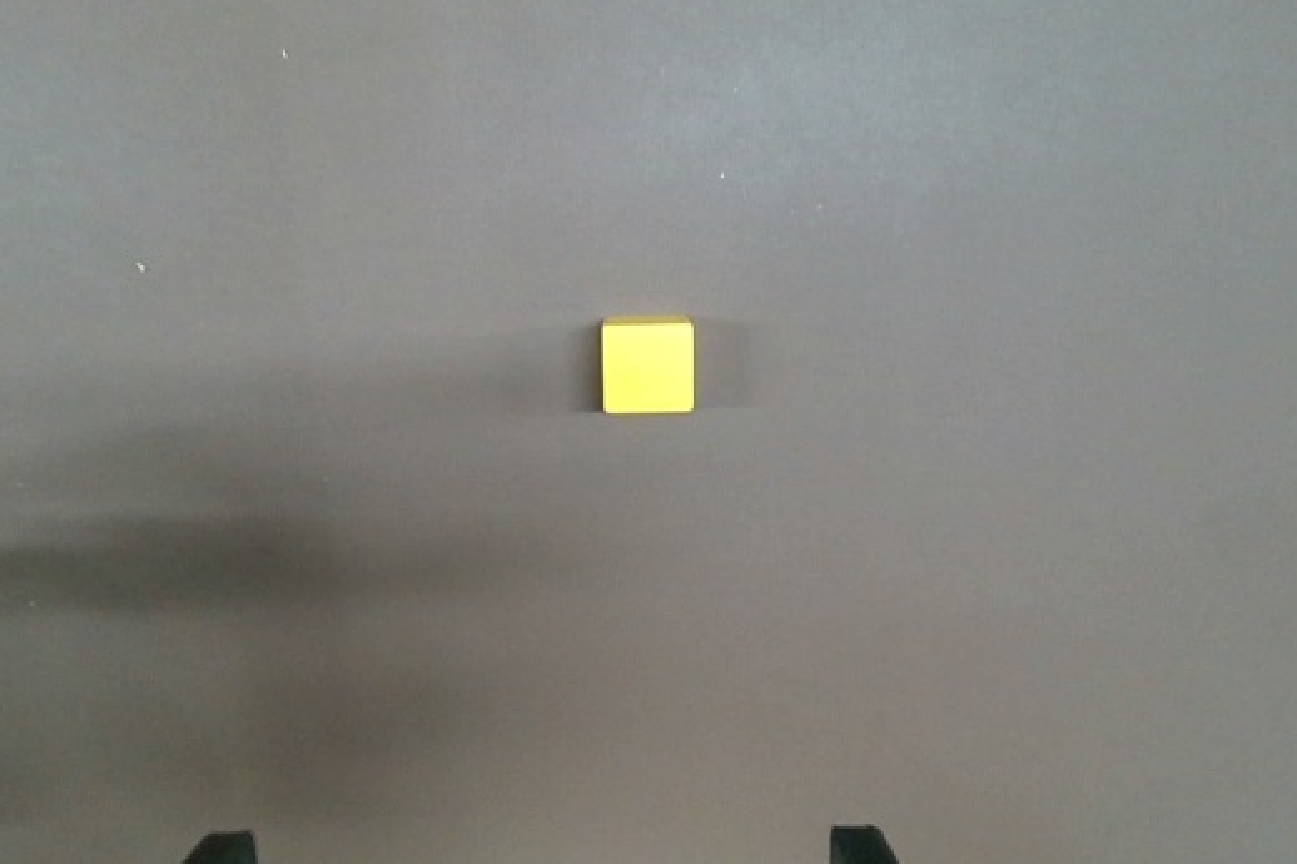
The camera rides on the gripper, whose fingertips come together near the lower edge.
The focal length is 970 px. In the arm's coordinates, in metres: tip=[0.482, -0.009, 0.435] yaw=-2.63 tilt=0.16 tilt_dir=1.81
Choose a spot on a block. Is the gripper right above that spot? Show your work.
Block: pixel (647, 371)
Going straight down, the gripper lands at: (613, 411)
Error right in the image ≈ 0.019 m
Error up in the image ≈ 0.021 m
Image right, in the arm's axes = (cos(yaw), sin(yaw)) = (cos(-2.63), sin(-2.63)) = (-0.872, -0.490)
Image up, in the arm's axes = (-sin(yaw), cos(yaw)) = (0.490, -0.872)
Move = error right × image right + error up × image up = 0.019 × (-0.872, -0.490) + 0.021 × (0.490, -0.872) = (-0.006, -0.028) m
Target = tip + move = (0.482, -0.009) + (-0.006, -0.028) = (0.476, -0.037) m
Length of the move = √((-0.006)² + (-0.028)²) = 0.029 m
Lined up (within 0.02 m)? 0.029 ≥ 0.02, so no
